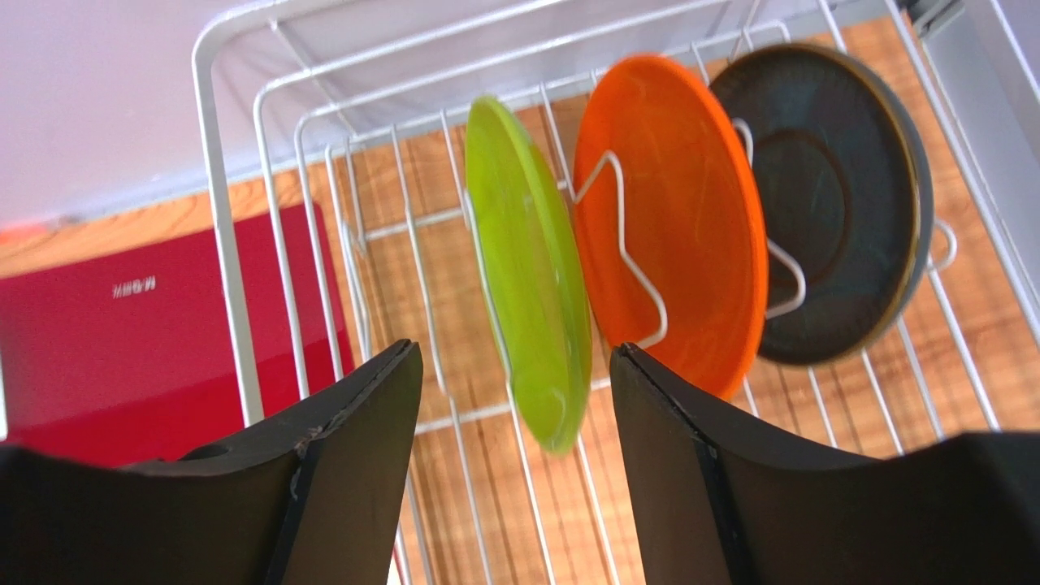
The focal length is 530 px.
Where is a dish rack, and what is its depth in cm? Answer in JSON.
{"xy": [514, 513], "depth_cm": 28.3}
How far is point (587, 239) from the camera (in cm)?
28.2
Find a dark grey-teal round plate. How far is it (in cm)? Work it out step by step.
Pixel: (842, 179)
Endpoints: (804, 44), (859, 348)
Span in the image = √((859 − 804)² + (348 − 44)²) = 309 px
Real span ≈ 11.8 cm
Distance from the camera = focal length × real span / span in the image = 530 × 11.8 / 309 = 20.2 cm
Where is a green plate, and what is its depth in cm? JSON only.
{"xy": [543, 242], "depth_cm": 16.1}
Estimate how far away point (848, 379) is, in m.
0.287
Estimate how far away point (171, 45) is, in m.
0.222
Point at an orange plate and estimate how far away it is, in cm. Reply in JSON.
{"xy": [655, 119], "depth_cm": 20.6}
